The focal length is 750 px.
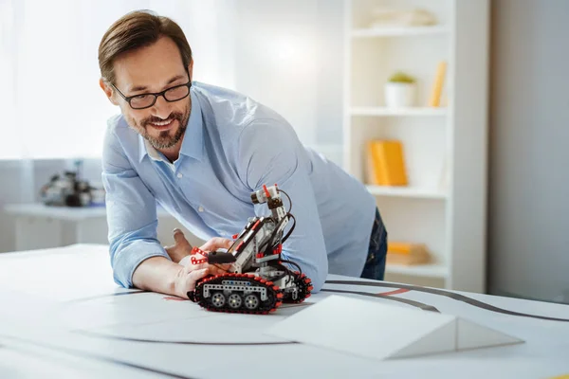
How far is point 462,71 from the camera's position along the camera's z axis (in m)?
3.67

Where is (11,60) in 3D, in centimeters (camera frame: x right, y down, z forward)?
(-129, -61, 356)

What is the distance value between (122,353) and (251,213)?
0.72 m

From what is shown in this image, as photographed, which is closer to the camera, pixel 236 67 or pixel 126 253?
pixel 126 253

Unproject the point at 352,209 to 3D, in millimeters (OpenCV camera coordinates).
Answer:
(188, 56, 2086)

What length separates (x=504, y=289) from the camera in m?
3.86

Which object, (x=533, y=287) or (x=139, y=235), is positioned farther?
(x=533, y=287)

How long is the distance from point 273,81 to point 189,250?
2719 mm

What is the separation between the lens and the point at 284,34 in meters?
4.54

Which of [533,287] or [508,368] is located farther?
[533,287]

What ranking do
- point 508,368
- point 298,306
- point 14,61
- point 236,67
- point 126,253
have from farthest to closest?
1. point 236,67
2. point 14,61
3. point 126,253
4. point 298,306
5. point 508,368

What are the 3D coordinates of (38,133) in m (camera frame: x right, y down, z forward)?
(-1.20, -0.28, 3.68)

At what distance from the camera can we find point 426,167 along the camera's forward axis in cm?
407

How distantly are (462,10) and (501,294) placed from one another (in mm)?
1420

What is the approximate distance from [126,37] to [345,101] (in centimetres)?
245

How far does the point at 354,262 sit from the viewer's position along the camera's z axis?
6.93ft

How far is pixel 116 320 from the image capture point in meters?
1.38

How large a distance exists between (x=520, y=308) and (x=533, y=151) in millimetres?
2437

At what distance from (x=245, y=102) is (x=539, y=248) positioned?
2.46m

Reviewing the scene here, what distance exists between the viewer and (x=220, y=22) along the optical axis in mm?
4293

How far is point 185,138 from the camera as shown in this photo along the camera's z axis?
1729 millimetres

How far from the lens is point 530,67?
3.72 meters

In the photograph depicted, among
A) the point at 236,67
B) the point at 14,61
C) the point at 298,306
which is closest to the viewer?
the point at 298,306
